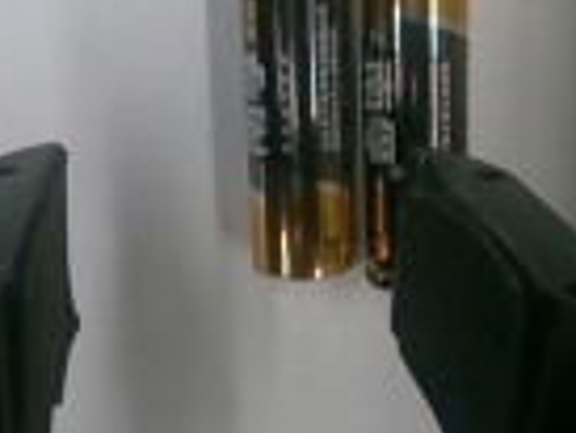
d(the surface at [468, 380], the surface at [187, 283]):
0.06 m.
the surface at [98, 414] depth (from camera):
0.14 m.
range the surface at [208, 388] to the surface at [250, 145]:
0.04 m.
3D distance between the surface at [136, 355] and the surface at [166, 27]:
0.05 m.
